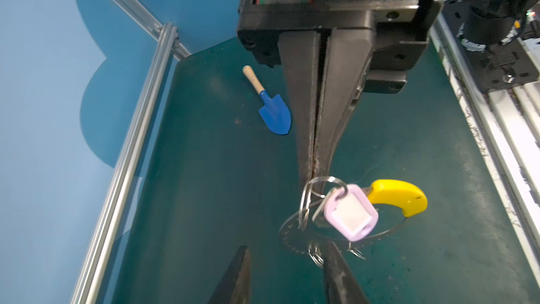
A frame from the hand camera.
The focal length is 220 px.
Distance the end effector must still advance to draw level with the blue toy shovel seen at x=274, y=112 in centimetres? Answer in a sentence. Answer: Moving straight along its axis, the tool tip reaches the level of the blue toy shovel seen at x=274, y=112 after 38.7 centimeters.
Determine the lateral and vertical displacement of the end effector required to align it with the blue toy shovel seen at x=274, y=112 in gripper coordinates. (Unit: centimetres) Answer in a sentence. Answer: The alignment correction needed for the blue toy shovel seen at x=274, y=112 in the gripper's frame is 1.4 centimeters left and 10.8 centimeters down.
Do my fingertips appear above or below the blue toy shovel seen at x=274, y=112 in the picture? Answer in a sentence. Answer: In the picture, the fingertips are below the blue toy shovel seen at x=274, y=112.
